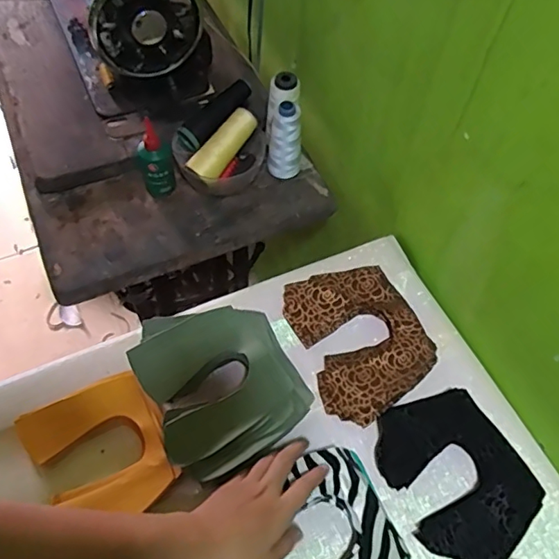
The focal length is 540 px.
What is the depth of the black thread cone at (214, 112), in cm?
72.1
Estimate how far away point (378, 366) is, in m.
0.603
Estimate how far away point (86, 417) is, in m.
0.534
